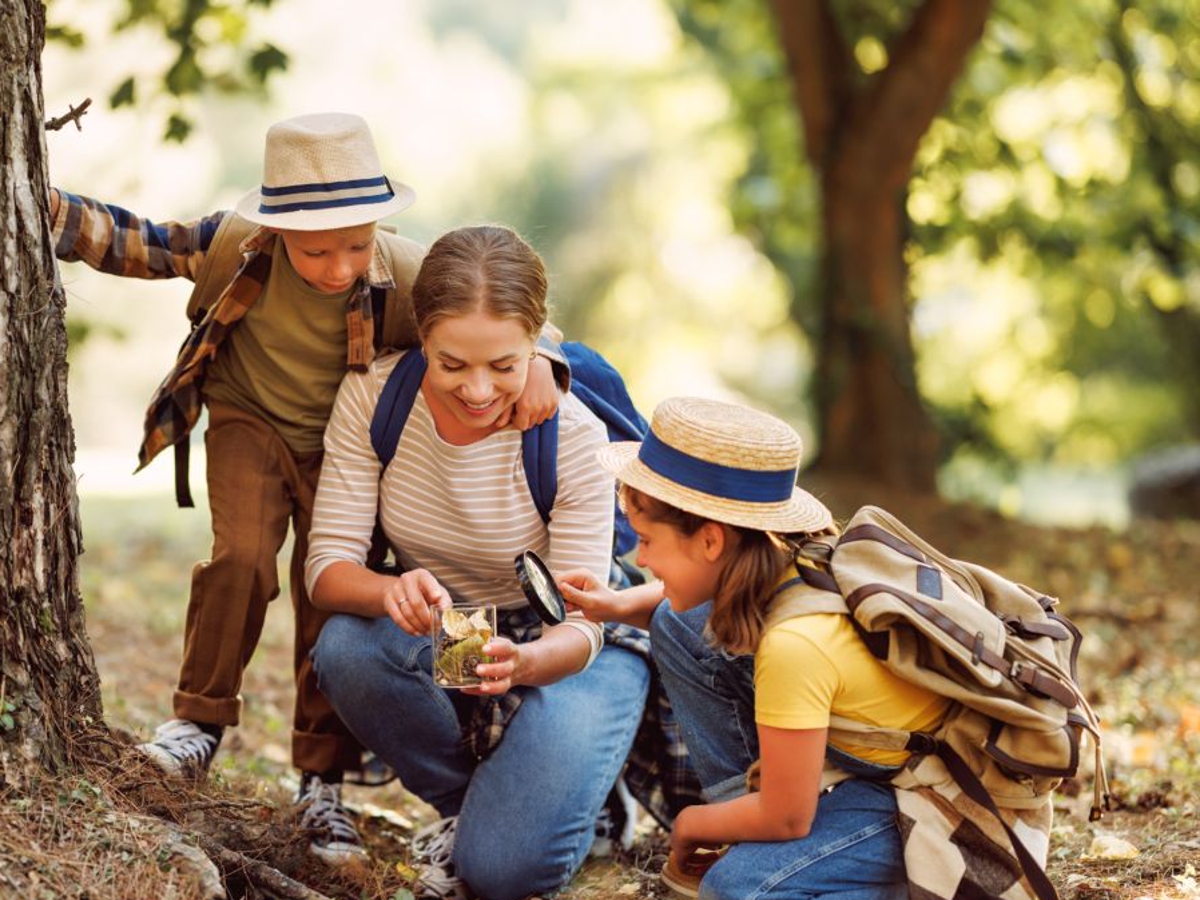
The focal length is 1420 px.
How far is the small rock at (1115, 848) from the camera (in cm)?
348.4
